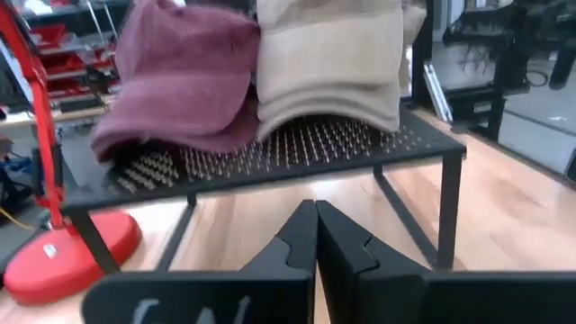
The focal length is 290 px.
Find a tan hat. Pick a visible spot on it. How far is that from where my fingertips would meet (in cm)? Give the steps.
Where the fingertips would meet: pixel (317, 215), depth ≈ 11.0 cm
Tan hat: pixel (330, 41), depth ≈ 24.8 cm
Ahead = object depth - fingertip depth = 24.8 - 11.0 = 13.8 cm
Right of the fingertips ≈ 2.4 cm
Down from the fingertips ≈ -12.4 cm
Straight-line distance = √(ahead² + right² + down²) = √(13.8² + 2.4² + (-12.4)²) = 18.7 cm
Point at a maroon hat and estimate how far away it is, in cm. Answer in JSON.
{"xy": [186, 49], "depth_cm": 27.3}
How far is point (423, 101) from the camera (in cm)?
72.9
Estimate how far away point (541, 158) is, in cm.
44.2
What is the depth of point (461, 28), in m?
0.892
